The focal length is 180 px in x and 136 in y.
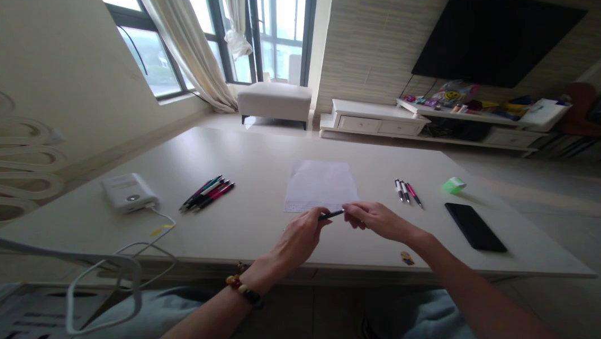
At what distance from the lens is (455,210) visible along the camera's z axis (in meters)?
0.455

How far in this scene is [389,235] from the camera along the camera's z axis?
0.246 meters

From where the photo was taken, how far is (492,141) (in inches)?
68.67

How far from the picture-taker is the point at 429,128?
1.705 meters

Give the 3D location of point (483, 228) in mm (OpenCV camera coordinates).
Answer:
(474, 201, 403)

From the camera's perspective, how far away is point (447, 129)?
172.3 centimetres

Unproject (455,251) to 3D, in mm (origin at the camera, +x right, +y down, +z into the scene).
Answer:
(356, 250, 362)

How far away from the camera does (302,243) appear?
27.0 centimetres

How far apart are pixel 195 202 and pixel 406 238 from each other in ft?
1.488

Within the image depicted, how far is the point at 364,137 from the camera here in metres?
1.918

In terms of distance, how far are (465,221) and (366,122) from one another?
1393 mm

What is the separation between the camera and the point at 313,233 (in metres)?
0.283

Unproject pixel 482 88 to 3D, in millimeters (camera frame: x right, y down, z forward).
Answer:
(1827, -1077, 1610)

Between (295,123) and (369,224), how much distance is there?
77.01 inches

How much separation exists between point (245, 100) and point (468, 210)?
71.75 inches

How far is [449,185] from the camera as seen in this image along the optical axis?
20.74 inches
